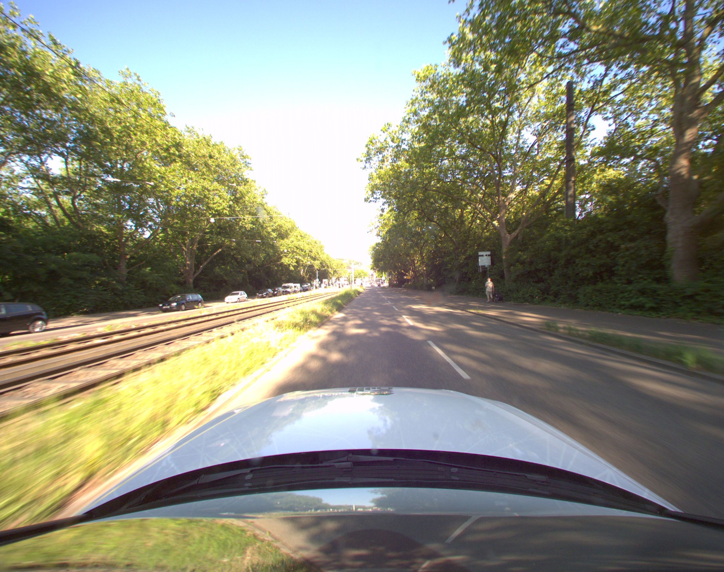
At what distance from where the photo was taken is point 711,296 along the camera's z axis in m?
7.61

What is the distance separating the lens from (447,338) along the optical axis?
291 inches

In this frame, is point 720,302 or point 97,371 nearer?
point 97,371

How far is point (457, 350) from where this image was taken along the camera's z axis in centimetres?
613

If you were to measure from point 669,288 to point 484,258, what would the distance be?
14.7 meters

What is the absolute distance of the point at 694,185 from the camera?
907 cm

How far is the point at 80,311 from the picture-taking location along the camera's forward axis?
2013 cm

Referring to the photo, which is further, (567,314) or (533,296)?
(533,296)

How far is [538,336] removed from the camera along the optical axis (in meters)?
7.51

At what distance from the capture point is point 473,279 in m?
24.9

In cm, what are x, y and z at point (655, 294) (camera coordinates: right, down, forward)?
(989, 34, 927)

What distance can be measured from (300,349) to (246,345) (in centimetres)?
124

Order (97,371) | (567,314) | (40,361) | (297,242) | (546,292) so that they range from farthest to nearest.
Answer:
(297,242) > (546,292) > (567,314) > (40,361) > (97,371)

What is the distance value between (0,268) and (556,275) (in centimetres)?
3345

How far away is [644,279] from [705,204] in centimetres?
283

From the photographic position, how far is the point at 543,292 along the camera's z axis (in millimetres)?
16005

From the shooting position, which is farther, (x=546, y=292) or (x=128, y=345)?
(x=546, y=292)

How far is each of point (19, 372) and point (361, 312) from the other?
37.8 ft

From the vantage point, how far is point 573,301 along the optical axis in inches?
528

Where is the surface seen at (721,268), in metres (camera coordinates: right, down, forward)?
(10.26, -0.46, 7.84)

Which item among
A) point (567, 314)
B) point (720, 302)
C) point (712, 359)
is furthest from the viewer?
point (567, 314)

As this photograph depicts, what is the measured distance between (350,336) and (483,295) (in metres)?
18.0

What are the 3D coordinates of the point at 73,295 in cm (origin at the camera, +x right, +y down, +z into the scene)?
(-2142, 77, 1973)
